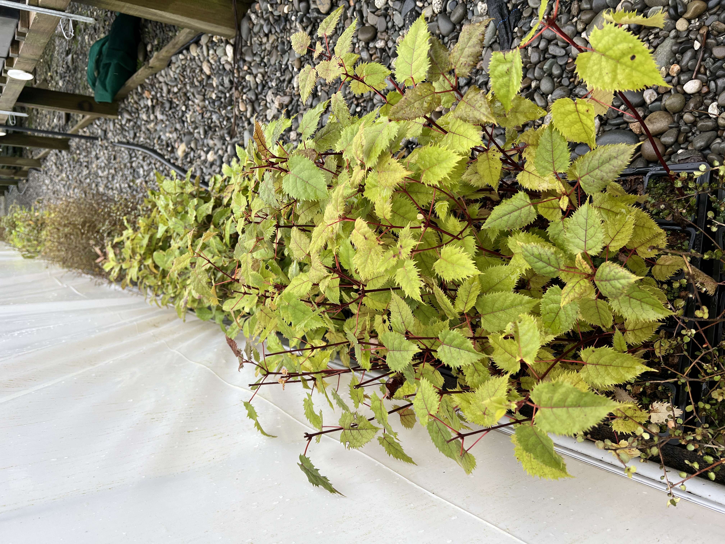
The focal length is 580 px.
The camera sees the wooden beam at [65, 102] at a depth of 8.0 ft.
In camera coordinates, the green fabric cloth has a depth of 7.0 ft.
Checking the point at [205, 215] against the black plastic plant tray at [663, 172], the one with less depth is the black plastic plant tray at [663, 172].
